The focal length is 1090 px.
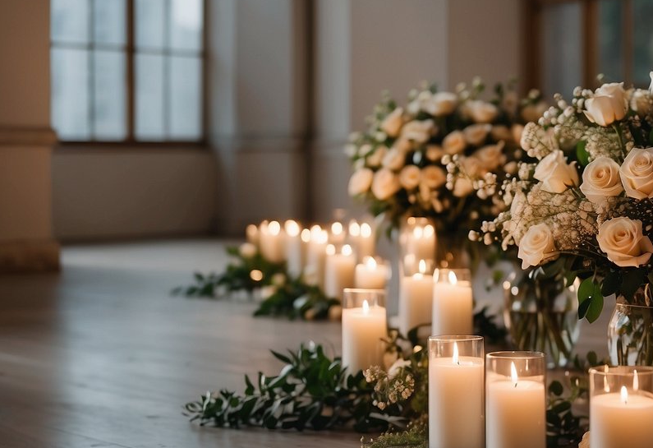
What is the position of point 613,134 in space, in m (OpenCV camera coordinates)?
(0.61, -0.19, 2.32)

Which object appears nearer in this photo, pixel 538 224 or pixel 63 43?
pixel 538 224

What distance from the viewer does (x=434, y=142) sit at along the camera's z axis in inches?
162

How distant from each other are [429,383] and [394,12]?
7704 mm

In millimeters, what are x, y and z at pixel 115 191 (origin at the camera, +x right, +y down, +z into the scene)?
(-2013, -306, 10442)

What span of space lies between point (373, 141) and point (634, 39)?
5.22m

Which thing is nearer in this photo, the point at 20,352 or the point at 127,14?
the point at 20,352

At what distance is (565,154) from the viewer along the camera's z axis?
2768mm

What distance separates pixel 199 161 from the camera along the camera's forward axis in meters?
11.0

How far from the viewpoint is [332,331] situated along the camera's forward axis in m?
4.66

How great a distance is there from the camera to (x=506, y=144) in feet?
13.0

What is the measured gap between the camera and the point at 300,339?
4415 millimetres

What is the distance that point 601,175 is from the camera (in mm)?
2166

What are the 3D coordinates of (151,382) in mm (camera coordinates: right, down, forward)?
(-551, 499, 3474)

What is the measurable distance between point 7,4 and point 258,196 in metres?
3.98

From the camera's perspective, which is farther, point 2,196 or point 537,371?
point 2,196

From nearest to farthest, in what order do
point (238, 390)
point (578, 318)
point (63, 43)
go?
point (578, 318) → point (238, 390) → point (63, 43)

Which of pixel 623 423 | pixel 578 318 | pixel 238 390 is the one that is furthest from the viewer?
pixel 238 390

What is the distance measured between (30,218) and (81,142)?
9.74ft

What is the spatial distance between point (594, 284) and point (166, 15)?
8.97 m

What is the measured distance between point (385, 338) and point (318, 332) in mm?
1702

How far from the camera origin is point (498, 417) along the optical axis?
2.14 m

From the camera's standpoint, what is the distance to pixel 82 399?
3.23m
